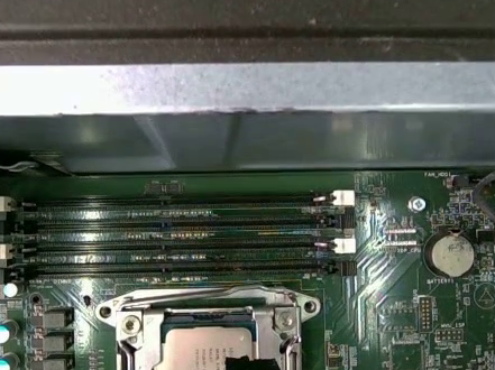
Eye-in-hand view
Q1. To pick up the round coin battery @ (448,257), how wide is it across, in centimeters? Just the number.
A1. 2.4

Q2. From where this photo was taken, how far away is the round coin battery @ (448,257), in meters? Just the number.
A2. 0.202

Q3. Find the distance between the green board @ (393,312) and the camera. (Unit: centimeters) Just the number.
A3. 20.7

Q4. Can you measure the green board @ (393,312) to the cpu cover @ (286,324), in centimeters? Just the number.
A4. 5.2

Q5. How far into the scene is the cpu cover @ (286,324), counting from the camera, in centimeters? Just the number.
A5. 20.0

